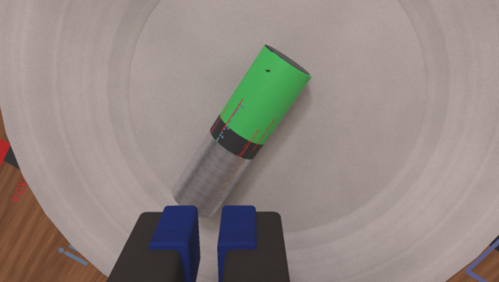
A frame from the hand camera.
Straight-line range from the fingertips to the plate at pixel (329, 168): 3.3 inches.
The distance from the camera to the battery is 5.5 inches.
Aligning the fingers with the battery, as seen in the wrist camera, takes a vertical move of 0.4 inches up.
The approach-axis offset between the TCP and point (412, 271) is 2.2 inches.
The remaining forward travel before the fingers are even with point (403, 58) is 2.7 inches.
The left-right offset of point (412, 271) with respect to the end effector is 3.2 inches to the right.
